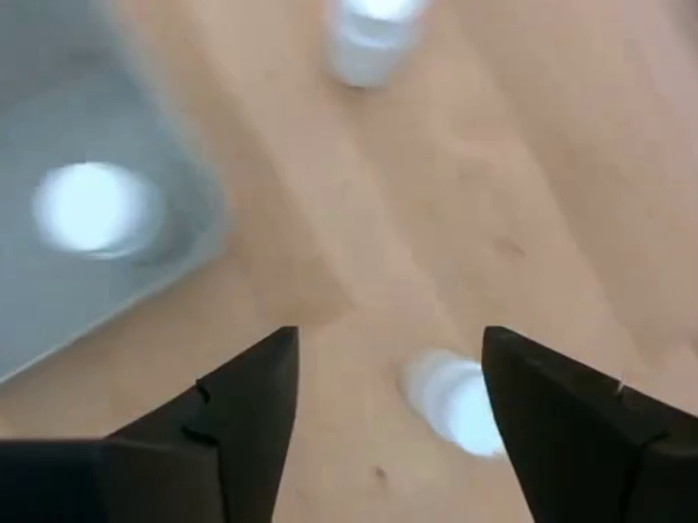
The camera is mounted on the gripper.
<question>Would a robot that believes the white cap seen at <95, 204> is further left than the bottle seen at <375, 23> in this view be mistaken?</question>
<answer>No</answer>
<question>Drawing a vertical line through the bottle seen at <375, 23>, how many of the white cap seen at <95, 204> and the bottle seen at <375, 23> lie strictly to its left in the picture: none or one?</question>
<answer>One</answer>
